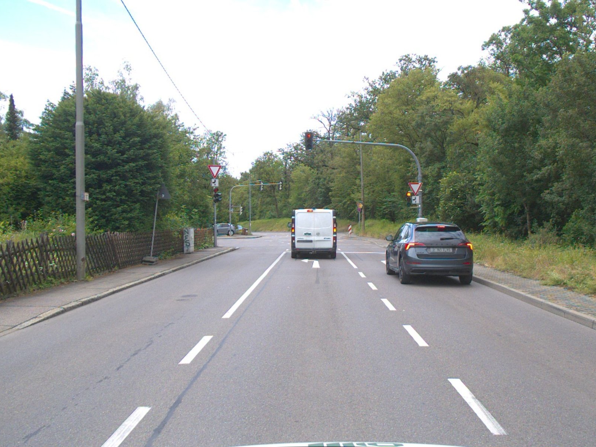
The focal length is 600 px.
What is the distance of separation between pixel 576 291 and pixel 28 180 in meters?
17.4

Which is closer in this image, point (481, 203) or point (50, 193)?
point (50, 193)

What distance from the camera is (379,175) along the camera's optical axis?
62611mm

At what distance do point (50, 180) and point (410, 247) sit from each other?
12230 mm

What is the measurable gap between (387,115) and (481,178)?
18.3 metres

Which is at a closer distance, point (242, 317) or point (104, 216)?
point (242, 317)

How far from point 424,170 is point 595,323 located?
35165mm

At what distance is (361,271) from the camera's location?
18747 millimetres

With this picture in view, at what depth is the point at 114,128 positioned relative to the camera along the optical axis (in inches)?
769

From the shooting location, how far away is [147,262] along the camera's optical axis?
2071 centimetres

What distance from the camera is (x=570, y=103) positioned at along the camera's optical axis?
77.4ft

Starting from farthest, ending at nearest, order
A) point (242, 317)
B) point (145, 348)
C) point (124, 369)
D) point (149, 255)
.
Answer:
point (149, 255)
point (242, 317)
point (145, 348)
point (124, 369)

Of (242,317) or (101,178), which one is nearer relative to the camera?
(242,317)

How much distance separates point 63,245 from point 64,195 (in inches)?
213

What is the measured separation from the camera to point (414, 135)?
5003 centimetres

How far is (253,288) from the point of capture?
45.5 ft

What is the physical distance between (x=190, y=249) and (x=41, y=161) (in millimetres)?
9038

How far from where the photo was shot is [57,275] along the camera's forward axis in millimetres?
13997

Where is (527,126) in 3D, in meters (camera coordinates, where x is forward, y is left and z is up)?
(29.03, -11.25, 4.53)

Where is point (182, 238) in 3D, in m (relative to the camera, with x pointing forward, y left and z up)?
(25.20, 4.77, -0.60)

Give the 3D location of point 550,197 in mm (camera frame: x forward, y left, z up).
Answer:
(25919, -11087, 1098)

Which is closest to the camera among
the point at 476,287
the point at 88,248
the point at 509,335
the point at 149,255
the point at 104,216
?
the point at 509,335

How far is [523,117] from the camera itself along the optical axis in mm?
28561
